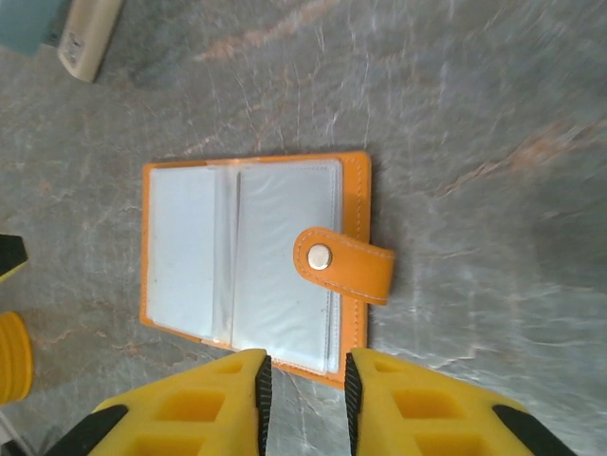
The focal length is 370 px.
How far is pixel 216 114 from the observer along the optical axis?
20.9 cm

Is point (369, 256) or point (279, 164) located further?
point (279, 164)

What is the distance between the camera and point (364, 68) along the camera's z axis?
0.519ft

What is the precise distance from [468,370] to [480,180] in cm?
7.1

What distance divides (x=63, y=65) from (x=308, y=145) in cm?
26.3

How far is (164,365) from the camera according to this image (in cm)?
24.3

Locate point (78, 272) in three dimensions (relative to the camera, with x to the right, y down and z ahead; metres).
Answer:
(-0.190, 0.039, 0.305)

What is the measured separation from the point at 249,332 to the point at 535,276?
0.420 ft

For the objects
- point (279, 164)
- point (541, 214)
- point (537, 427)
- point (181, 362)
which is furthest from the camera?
point (181, 362)

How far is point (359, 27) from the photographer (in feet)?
0.520

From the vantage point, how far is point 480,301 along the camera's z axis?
0.136m

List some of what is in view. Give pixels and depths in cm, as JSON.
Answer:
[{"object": "snap strap", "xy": [343, 263], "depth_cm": 13.9}]

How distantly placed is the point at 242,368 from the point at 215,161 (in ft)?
0.474

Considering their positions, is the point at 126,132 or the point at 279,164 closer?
the point at 279,164

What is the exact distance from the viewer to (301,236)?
0.474 ft

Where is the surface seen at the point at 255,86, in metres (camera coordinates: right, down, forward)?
(-0.027, -0.071, 0.192)

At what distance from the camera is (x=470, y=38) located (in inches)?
5.29

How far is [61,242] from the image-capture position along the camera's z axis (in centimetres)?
32.0
